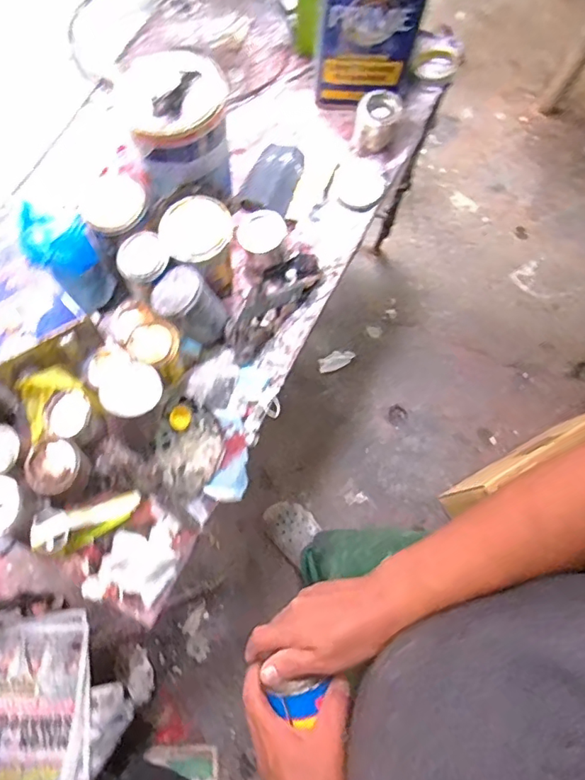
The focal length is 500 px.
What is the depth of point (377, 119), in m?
0.876
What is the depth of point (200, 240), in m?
0.742
